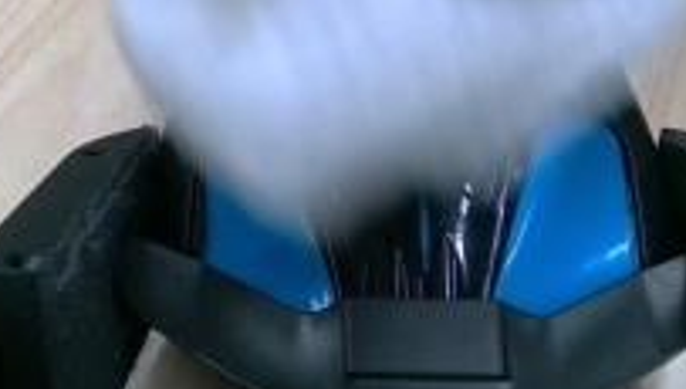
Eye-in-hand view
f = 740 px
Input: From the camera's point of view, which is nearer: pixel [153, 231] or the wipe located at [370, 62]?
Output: The wipe located at [370, 62] is in front.
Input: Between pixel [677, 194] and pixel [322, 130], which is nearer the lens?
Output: Pixel [322, 130] is closer.
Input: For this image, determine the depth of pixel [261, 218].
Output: I'd estimate 8.1 cm.
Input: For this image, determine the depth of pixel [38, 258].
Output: Depth: 6.3 cm.
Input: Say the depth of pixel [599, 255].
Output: About 7.8 cm.
